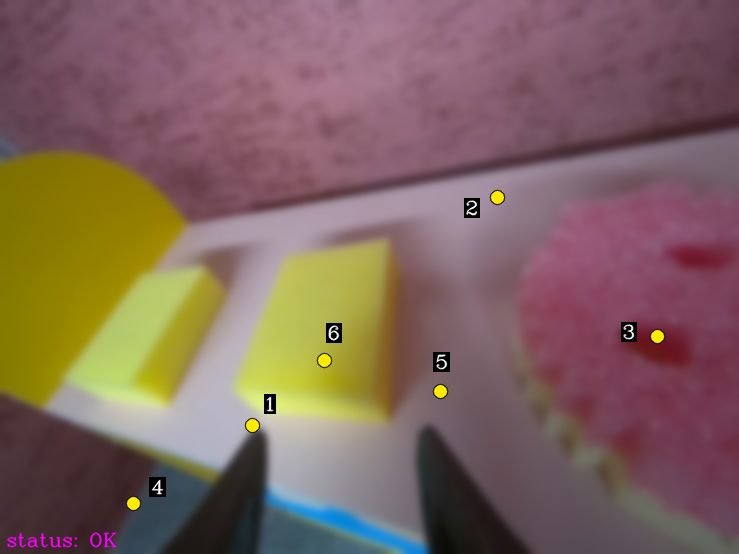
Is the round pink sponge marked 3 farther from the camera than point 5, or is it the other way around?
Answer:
point 5
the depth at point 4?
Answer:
about 632 mm
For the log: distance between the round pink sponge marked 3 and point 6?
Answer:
about 112 mm
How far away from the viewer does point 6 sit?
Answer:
about 139 mm
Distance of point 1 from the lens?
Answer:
about 157 mm
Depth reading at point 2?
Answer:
about 209 mm
